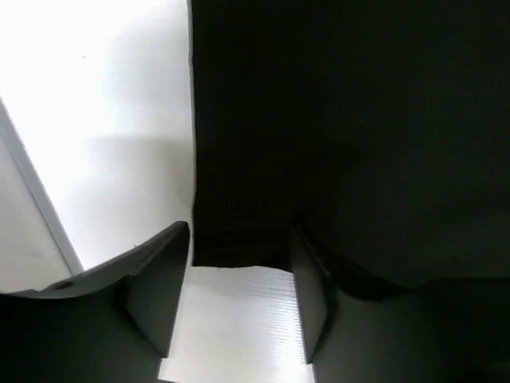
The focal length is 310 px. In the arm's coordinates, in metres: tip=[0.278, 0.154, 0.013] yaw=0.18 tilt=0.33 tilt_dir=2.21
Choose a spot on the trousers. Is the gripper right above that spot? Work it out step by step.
Trousers: pixel (240, 247)
Where the gripper would land: (239, 227)
Gap right in the picture ≈ 0.001 m
Gap up in the picture ≈ -0.013 m
Picture right, in the arm's axes = (cos(yaw), sin(yaw)) = (cos(0.18), sin(0.18)) = (0.984, 0.179)
Picture up, in the arm's axes = (-sin(yaw), cos(yaw)) = (-0.179, 0.984)
Move = gap right × picture right + gap up × picture up = 0.001 × (0.984, 0.179) + (-0.013) × (-0.179, 0.984) = (0.003, -0.013) m
New position = tip + move = (0.278, 0.154) + (0.003, -0.013) = (0.281, 0.141) m
Length of the move = √(0.003² + (-0.013)²) = 0.013 m
Lined up (within 0.02 m)? 0.013 < 0.02, so yes
